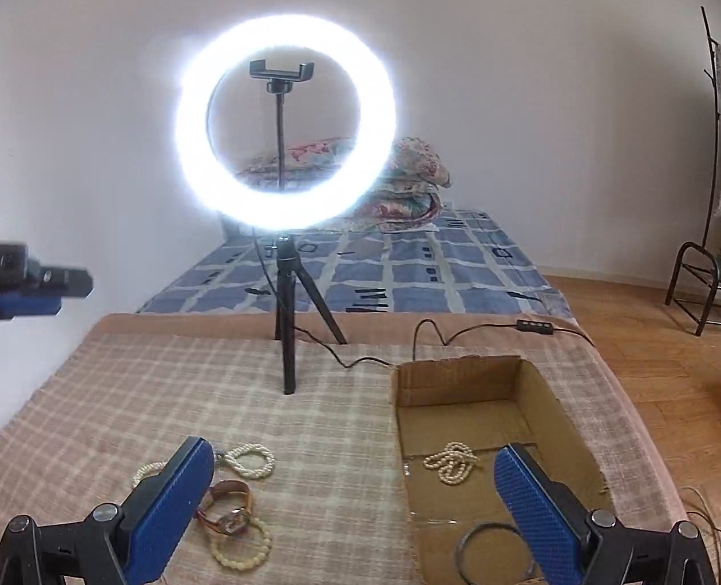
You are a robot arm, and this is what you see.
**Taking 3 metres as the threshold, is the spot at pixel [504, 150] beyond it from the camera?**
nope

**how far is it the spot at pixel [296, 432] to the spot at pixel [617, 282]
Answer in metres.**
1.93

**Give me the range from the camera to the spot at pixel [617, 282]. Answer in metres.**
1.58

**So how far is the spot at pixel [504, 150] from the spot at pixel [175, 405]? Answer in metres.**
1.61

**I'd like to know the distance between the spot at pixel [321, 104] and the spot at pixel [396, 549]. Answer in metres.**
1.65

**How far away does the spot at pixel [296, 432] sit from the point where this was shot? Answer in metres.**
0.38

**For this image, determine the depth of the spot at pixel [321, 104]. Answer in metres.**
1.47

